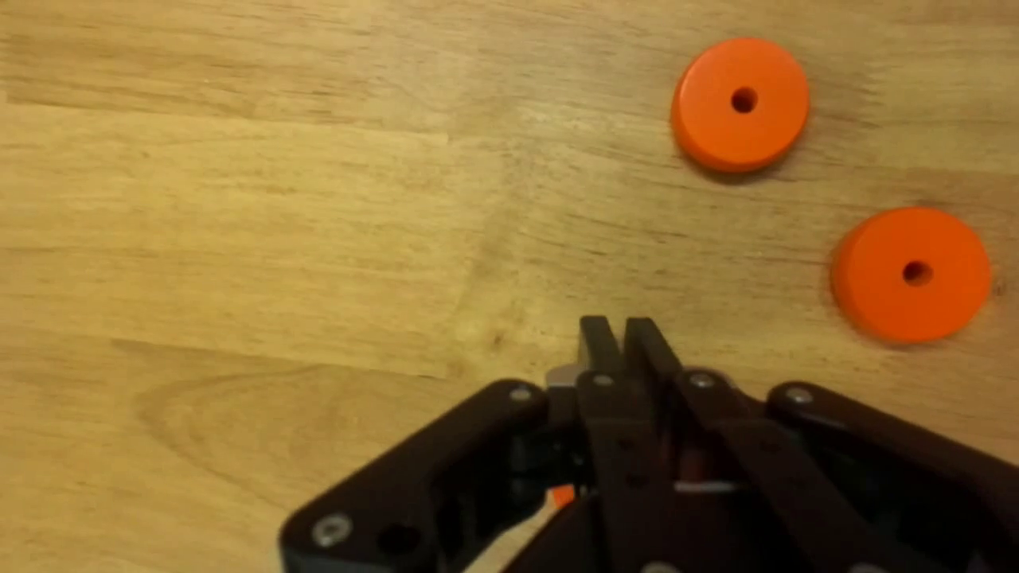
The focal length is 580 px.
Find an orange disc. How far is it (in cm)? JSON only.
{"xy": [741, 100], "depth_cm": 16.6}
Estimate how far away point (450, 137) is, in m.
0.182
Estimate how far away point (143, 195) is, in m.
0.195
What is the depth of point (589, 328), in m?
0.159
